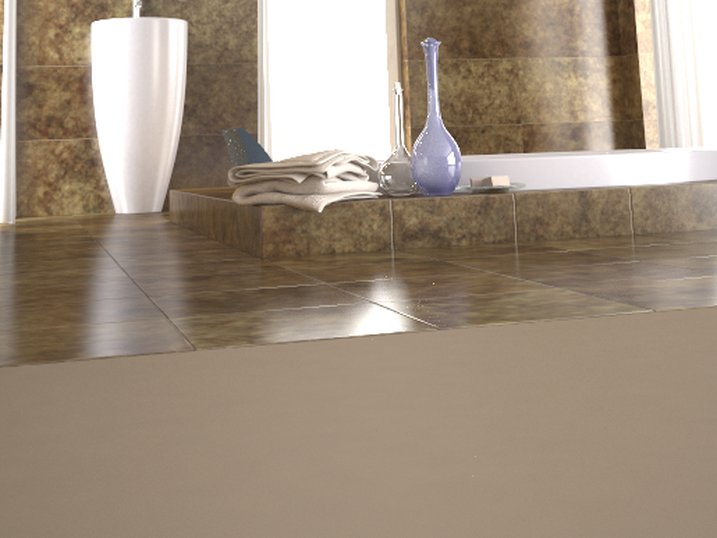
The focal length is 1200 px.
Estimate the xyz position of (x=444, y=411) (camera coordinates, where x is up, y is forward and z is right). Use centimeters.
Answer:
(-13, 124, 8)

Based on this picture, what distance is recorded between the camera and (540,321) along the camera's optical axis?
180 cm

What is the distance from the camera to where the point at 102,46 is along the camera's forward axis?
5.67 meters

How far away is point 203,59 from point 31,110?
2.87ft

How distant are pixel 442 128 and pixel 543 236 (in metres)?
0.38

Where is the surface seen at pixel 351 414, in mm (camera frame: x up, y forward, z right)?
(-132, 1247, -6)

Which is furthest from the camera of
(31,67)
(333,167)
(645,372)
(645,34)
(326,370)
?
(645,34)

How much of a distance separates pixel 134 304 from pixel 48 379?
70cm

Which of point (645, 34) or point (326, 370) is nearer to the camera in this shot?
point (326, 370)

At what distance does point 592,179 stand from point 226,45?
319cm

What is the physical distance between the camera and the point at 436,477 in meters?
1.01

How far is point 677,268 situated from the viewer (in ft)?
7.92

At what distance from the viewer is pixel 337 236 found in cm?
310

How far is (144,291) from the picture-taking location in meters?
2.41

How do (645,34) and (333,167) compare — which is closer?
(333,167)

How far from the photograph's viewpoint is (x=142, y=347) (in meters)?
1.71

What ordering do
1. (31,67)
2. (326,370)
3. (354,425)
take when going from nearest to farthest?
(354,425) < (326,370) < (31,67)

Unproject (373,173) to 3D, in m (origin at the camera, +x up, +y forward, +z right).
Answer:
(0.26, 3.49, 0.04)

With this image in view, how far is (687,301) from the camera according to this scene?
6.33ft

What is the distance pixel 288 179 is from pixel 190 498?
2.11m

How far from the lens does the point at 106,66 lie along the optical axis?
5671mm

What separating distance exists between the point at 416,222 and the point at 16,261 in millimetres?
1046
